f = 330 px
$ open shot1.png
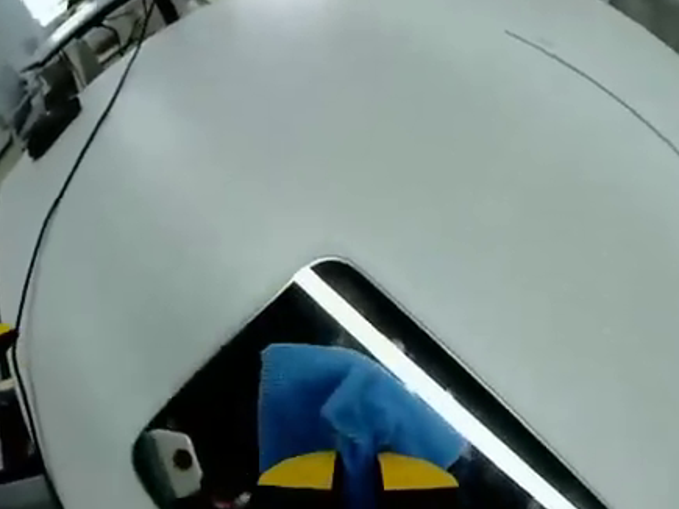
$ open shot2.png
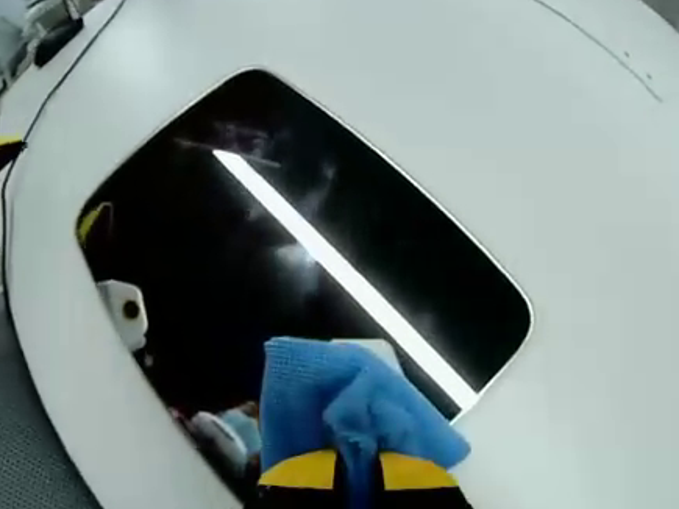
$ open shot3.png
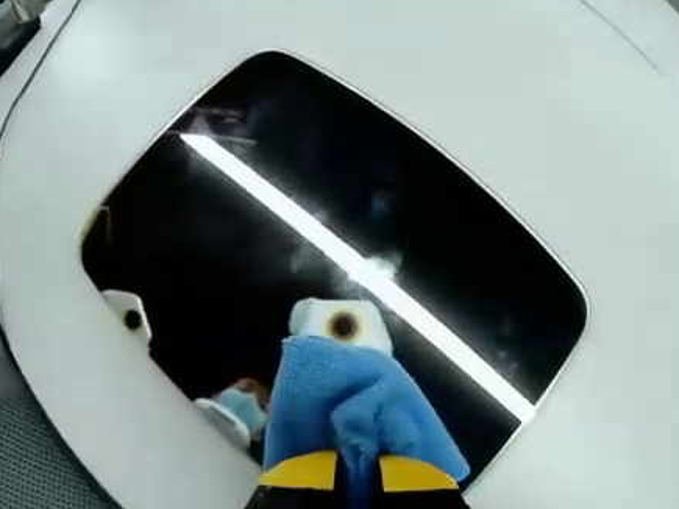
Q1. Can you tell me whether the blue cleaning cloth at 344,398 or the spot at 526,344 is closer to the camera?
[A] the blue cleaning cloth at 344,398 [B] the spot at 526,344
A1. A

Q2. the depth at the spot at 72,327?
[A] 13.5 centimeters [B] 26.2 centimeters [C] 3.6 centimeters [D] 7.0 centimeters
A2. A

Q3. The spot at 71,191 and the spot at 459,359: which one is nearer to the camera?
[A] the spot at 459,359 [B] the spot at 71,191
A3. A

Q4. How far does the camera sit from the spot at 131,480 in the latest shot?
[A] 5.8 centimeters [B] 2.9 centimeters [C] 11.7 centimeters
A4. C

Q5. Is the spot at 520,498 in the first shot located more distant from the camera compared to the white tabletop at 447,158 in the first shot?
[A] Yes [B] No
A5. B

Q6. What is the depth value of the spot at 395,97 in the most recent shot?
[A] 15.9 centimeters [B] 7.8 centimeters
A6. A

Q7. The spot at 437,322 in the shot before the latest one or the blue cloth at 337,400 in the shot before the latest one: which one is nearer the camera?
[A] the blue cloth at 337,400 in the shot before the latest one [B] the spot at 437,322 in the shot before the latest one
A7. A

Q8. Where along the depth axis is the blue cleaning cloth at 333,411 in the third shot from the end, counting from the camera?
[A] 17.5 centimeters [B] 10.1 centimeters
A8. B

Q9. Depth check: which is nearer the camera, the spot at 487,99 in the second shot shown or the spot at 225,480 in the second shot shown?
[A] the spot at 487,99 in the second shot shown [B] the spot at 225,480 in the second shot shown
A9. B

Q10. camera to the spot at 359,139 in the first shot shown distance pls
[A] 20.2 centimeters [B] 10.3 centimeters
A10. A

